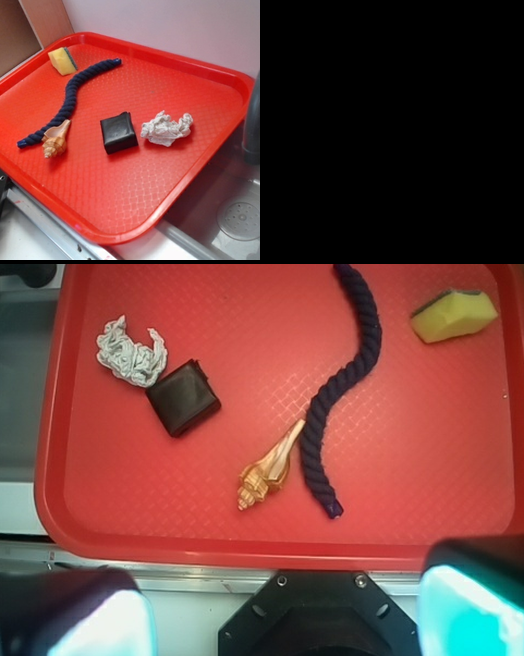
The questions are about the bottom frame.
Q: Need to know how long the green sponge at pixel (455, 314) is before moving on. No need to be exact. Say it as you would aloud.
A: Seven centimetres.
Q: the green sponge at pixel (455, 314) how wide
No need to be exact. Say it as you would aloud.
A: Four centimetres.
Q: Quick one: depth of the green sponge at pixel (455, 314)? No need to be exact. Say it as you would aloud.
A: Twenty-nine centimetres.
